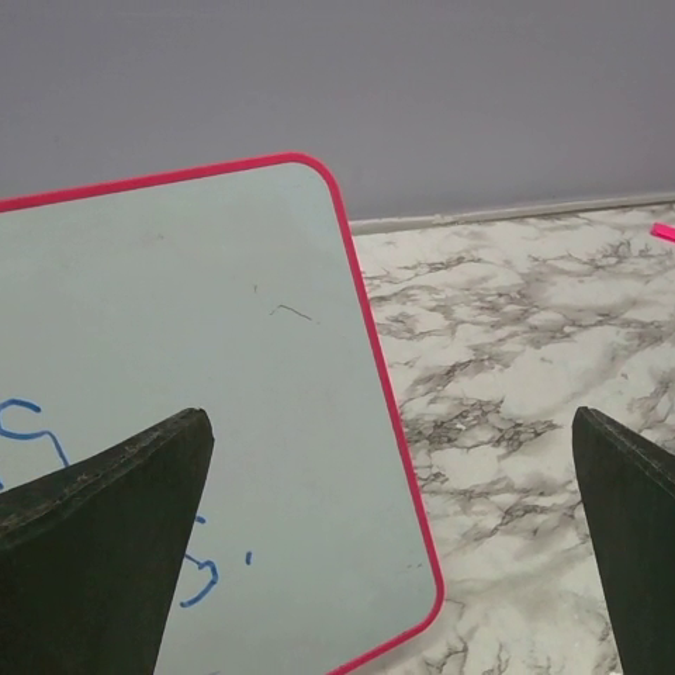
To grasp the whiteboard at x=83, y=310, the jaws have to slide left.
In the gripper's forward direction, the gap from the tips to the whiteboard measures 4.8 in.
